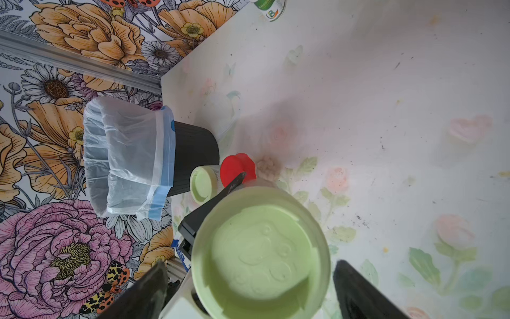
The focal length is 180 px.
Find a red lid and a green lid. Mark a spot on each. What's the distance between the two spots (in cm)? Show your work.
Red lid: at (238, 163), depth ≈ 32.2 cm
Green lid: at (202, 180), depth ≈ 38.4 cm
Gap in the image plane ≈ 8.7 cm
Depth gap = 38.4 - 32.2 = 6.2 cm
Distance = √(gap in the image plane² + depth gap²) = √(8.7² + 6.2²) = 10.7 cm
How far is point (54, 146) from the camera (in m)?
0.545
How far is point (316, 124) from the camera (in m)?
0.359
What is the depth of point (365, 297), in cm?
7.0
